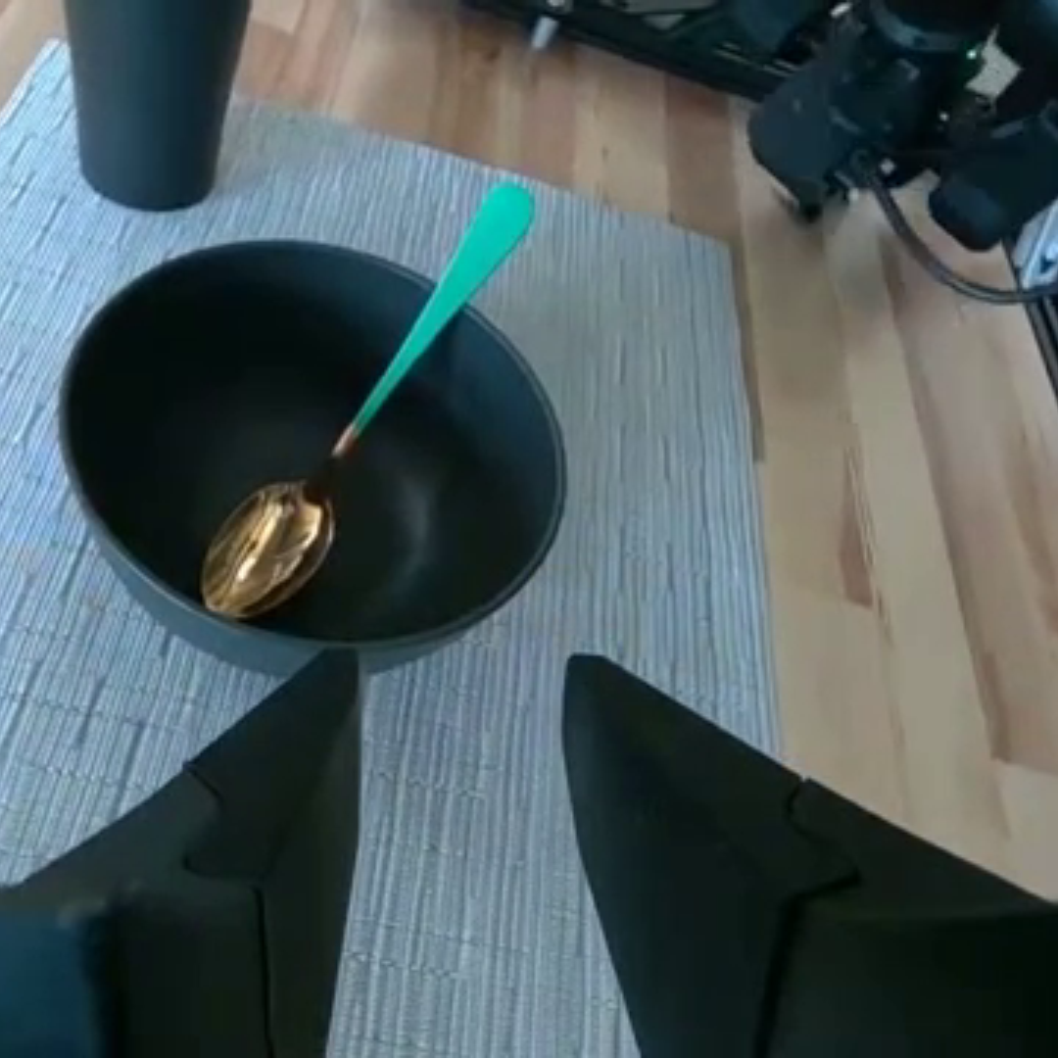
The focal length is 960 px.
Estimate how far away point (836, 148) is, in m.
0.447
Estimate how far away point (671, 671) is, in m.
0.364
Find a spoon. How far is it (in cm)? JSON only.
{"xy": [265, 553], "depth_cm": 31.2}
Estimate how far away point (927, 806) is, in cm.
36.1
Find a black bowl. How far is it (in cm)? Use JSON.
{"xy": [233, 354], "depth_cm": 33.8}
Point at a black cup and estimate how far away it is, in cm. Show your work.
Location: (130, 74)
Opposite edges: (77, 105), (224, 105)
Apparent size = 224 − 77 = 147 px
Real size ≈ 6.0 cm
Depth = focal length × real size / apparent size = 960 × 6.0 / 147 = 39.2 cm
